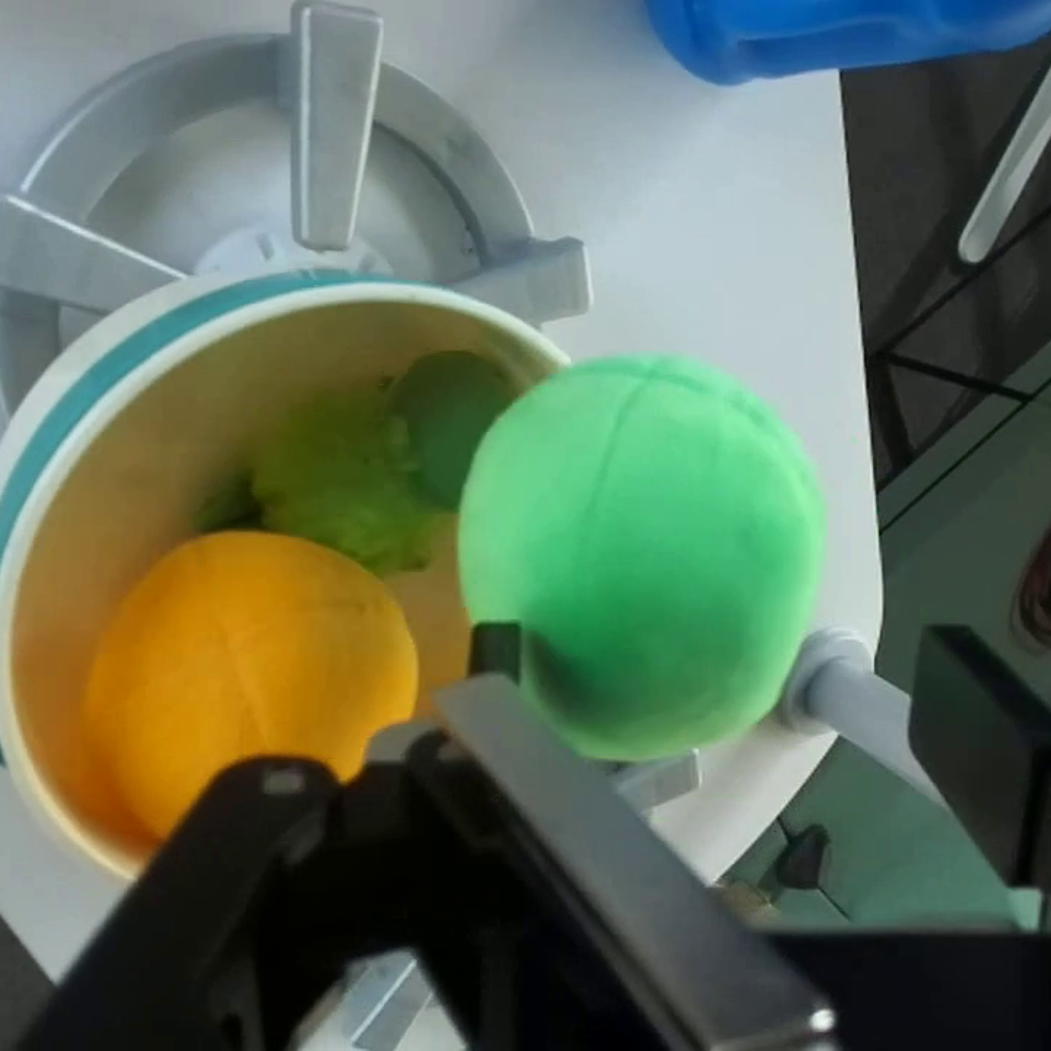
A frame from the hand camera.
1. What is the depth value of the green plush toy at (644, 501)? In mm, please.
Approx. 154 mm
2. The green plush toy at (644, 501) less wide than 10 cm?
Yep
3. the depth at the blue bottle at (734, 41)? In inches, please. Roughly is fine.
Approx. 9 in
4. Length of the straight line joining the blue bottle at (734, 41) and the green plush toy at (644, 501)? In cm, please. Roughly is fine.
Approx. 13 cm
